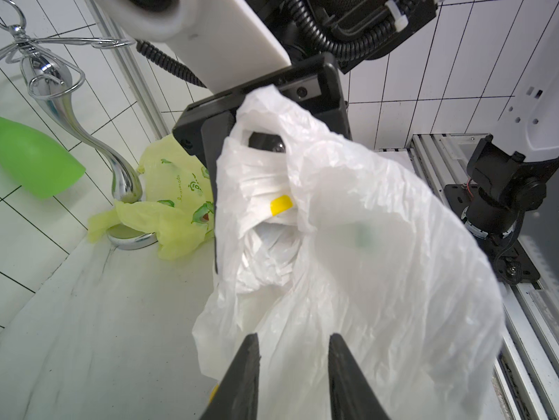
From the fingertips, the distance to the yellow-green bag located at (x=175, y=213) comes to 34.3 centimetres.
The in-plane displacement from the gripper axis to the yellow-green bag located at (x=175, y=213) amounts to 18.4 centimetres to the left and 8.8 centimetres down.
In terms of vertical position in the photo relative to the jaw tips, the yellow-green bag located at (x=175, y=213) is further up.
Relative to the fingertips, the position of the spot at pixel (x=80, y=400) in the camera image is lower.
